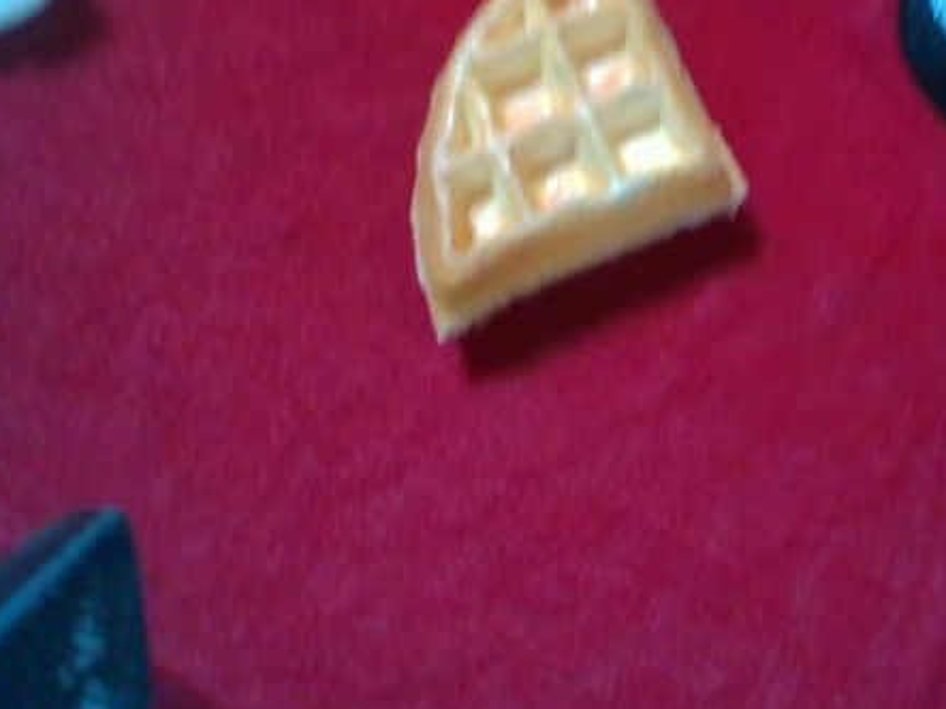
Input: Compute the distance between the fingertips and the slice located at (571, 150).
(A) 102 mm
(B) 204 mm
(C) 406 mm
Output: (B) 204 mm
